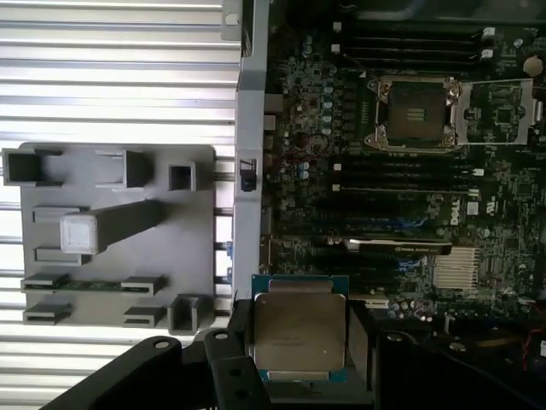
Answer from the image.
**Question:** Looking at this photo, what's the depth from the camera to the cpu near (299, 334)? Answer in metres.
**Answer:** 0.156

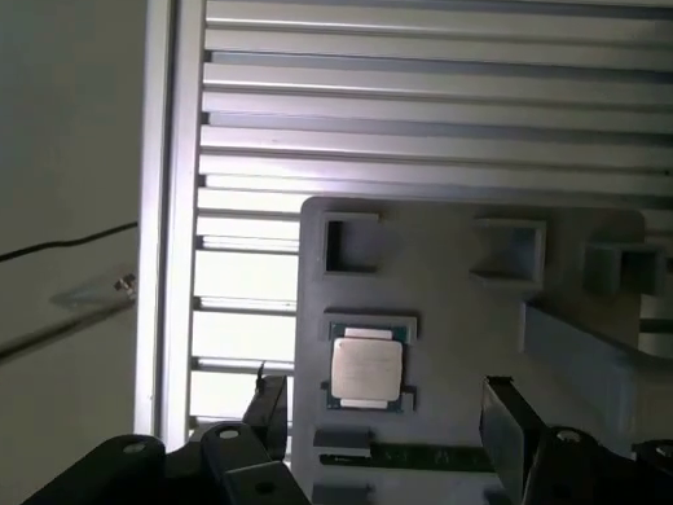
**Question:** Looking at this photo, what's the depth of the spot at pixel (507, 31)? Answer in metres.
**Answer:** 0.315

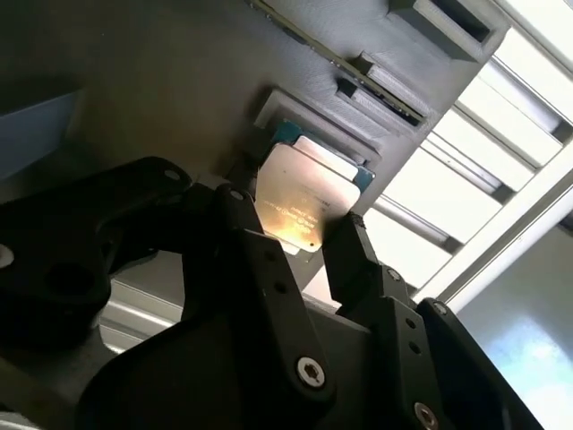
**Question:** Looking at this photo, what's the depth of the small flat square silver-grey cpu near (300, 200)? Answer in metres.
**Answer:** 0.145

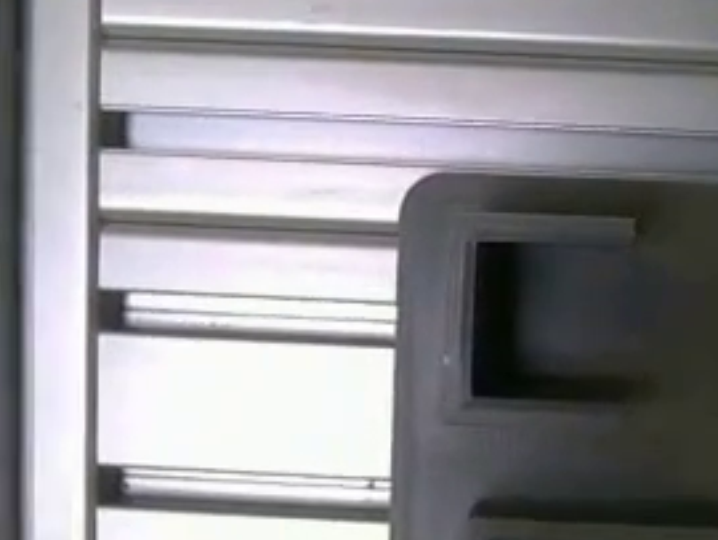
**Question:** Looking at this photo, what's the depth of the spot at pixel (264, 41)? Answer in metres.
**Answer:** 0.239

